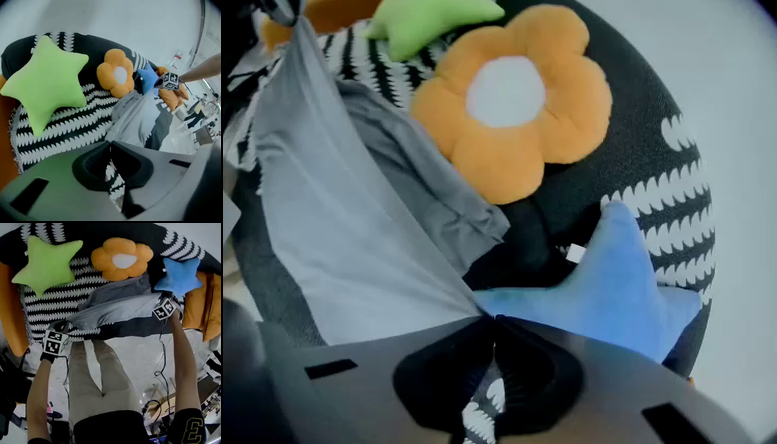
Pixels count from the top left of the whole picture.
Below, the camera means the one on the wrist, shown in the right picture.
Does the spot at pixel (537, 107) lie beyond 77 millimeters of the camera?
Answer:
yes
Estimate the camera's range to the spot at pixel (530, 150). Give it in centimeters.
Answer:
Approximately 20.3 centimeters.
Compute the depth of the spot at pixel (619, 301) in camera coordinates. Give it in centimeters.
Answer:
Approximately 13.4 centimeters.
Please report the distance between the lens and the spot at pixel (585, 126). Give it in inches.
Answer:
Maybe 6.7 inches.
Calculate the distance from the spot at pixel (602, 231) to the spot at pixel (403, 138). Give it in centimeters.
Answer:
Approximately 27.9 centimeters.
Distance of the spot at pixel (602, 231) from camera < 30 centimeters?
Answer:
yes
